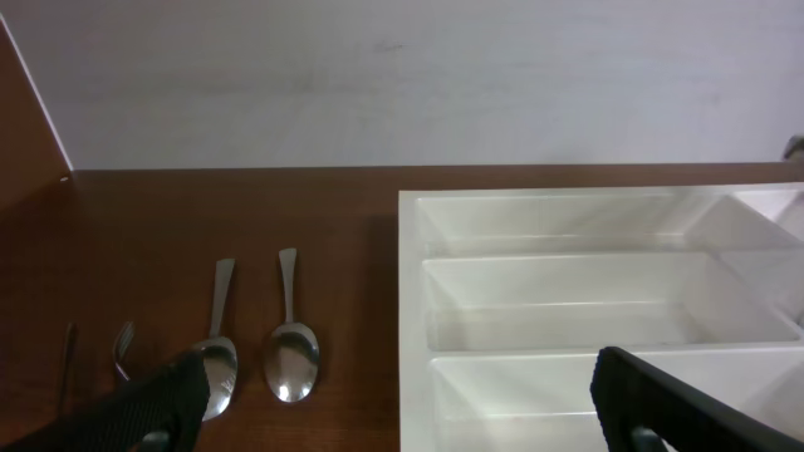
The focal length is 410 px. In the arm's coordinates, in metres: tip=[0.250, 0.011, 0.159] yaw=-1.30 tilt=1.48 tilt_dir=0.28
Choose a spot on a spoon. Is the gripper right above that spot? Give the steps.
Spoon: pixel (292, 344)
Spot straight below the gripper: below the picture
Error right in the picture ~ -0.087 m
Error up in the picture ~ 0.151 m
Picture right, in the arm's axes = (cos(yaw), sin(yaw)) = (cos(-1.30), sin(-1.30)) = (0.267, -0.964)
Picture up, in the arm's axes = (-sin(yaw), cos(yaw)) = (0.964, 0.267)
Move = error right * picture right + error up * picture up = -0.087 * (0.267, -0.964) + 0.151 * (0.964, 0.267) = (0.122, 0.124) m
Goal = tip + move = (0.250, 0.011) + (0.122, 0.124) = (0.372, 0.135) m
Distance to move = sqrt(0.122**2 + 0.124**2) = 0.174 m
Lined up (within 0.02 m)? 0.174 >= 0.02, so no
